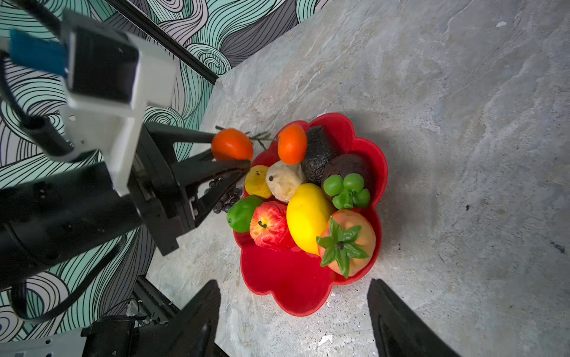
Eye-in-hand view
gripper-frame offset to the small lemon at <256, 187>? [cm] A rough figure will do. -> 6 centimeters left, then 8 centimeters down, then 23 centimeters forward
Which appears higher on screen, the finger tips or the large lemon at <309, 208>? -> The large lemon at <309, 208>
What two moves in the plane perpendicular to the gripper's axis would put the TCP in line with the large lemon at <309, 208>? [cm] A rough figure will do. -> 2 centimeters right, then 6 centimeters down
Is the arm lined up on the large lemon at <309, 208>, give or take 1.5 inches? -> No
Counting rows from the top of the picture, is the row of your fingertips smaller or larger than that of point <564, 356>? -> Smaller
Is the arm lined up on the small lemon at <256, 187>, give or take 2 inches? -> No
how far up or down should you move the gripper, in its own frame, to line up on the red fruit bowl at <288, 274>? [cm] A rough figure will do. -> 15 centimeters down
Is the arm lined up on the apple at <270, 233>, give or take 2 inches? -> No
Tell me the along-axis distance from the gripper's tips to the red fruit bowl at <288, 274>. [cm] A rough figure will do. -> 13 centimeters
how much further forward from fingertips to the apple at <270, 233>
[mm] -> 150 millimeters
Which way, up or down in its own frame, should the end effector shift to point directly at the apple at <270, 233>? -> Down
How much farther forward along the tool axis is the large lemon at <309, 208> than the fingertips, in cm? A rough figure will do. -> 14 centimeters
